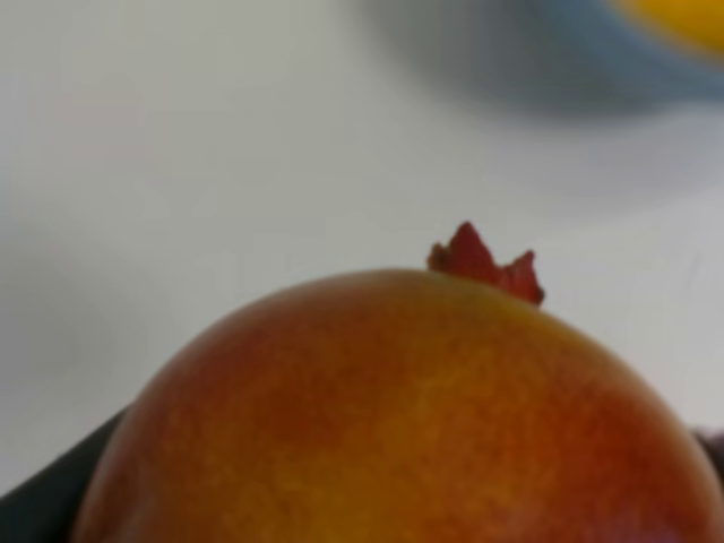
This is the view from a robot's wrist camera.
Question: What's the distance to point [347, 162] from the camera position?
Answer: ~0.287 meters.

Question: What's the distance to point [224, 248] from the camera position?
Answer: ~0.281 meters.

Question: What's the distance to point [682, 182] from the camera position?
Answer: ~0.296 meters.

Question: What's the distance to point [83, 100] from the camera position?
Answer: ~0.279 meters.

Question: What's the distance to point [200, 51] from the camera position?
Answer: ~0.284 meters.

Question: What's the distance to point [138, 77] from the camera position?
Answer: ~0.281 meters.

